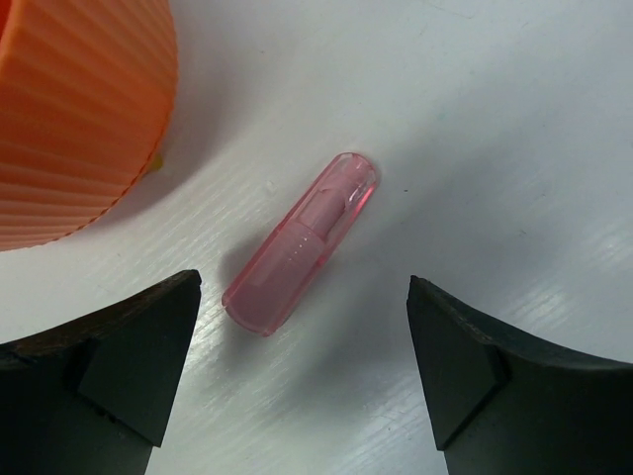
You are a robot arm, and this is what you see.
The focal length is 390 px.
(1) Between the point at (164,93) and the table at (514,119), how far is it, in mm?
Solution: 140 millimetres
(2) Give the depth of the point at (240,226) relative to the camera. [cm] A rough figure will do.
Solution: 17 centimetres
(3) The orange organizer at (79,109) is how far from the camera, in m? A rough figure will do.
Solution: 0.10 metres
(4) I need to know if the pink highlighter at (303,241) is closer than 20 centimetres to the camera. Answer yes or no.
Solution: Yes
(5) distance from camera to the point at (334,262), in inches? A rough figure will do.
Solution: 7 inches
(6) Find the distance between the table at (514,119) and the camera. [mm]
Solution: 161 millimetres
